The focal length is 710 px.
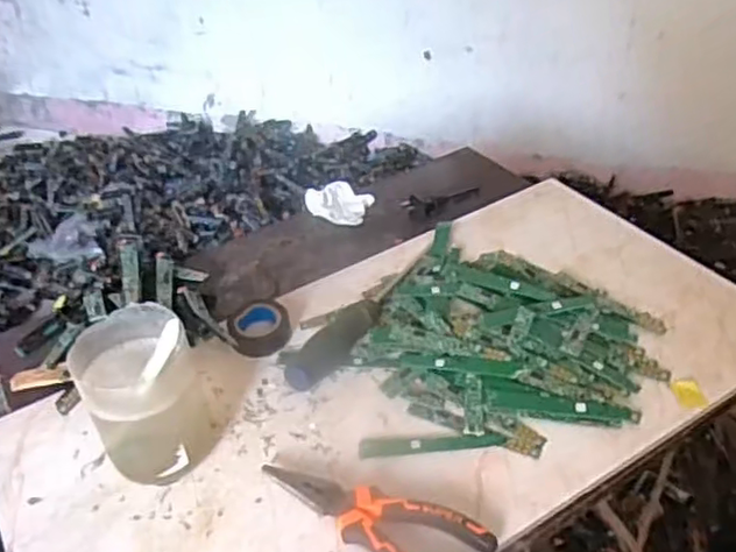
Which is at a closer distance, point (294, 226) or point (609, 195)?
point (294, 226)

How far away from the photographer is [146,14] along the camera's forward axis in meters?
1.500

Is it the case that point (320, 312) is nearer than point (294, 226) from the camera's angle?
Yes

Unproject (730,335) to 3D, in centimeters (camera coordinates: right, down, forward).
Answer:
(28.9, 4.8, 57.6)

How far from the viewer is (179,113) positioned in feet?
5.357

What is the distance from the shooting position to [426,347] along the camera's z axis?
562 mm

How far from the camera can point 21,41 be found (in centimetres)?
161.6

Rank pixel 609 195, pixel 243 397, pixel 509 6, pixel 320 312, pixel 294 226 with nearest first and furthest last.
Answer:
pixel 243 397 → pixel 320 312 → pixel 294 226 → pixel 509 6 → pixel 609 195

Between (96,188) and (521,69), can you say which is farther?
(96,188)

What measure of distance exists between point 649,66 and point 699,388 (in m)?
0.880

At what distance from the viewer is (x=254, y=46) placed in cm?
147.9

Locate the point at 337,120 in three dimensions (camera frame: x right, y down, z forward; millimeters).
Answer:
(-66, -331, 1514)

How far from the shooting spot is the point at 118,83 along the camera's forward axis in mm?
1636

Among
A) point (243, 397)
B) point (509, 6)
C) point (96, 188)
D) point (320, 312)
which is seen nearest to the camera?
point (243, 397)

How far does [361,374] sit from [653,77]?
3.172ft

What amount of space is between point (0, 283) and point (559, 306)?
1126mm

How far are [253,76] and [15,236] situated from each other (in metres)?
0.599

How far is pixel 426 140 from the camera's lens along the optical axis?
4.815 feet

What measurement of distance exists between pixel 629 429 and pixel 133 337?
353 millimetres

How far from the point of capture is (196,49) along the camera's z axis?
1514 millimetres

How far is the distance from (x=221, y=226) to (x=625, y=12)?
2.690ft

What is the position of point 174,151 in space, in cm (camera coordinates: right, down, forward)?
(-43.3, -27.7, 157.8)

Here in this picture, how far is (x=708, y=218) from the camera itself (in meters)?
1.293
